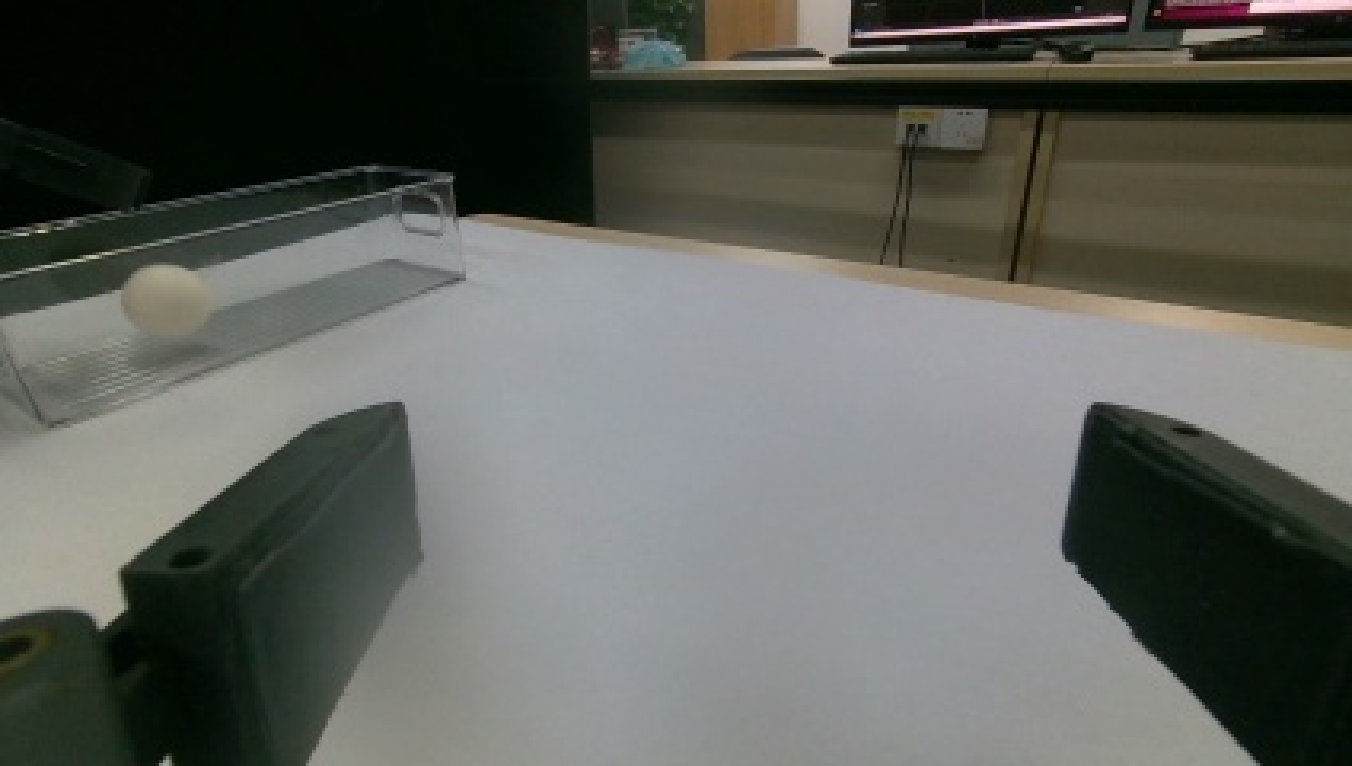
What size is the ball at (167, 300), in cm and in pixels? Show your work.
Real size ≈ 3.9 cm
Edges: (167, 263), (167, 339)
Size in pixels = 339 - 263 = 76 px
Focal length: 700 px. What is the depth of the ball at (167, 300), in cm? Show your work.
Distance from the camera = focal length · real size / size in pixels = 700 · 3.9 / 76 = 35.9 cm
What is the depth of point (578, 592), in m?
0.22
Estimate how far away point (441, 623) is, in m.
0.21
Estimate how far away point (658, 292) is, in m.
0.45
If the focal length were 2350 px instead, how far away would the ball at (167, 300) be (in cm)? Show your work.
Distance from the camera = focal length · real size / size in pixels = 2350 · 3.9 / 76 = 120.6 cm
